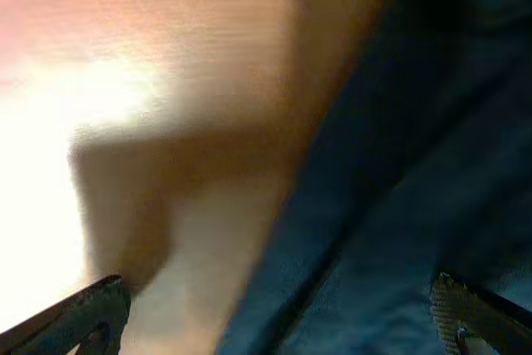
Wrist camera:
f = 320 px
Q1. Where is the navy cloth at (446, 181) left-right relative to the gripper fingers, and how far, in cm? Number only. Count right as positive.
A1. 5.0

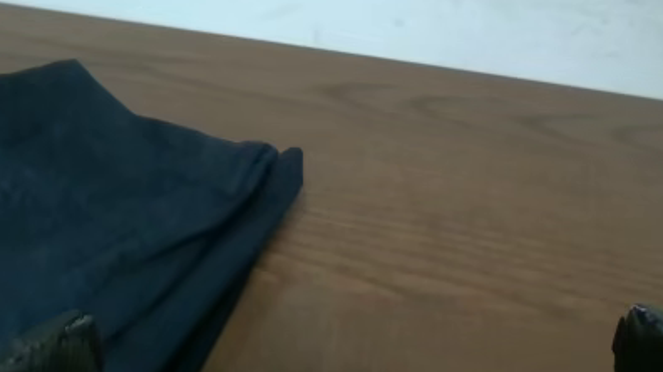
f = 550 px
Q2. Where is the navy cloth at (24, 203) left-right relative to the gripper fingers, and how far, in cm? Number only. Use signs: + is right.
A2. -18.4

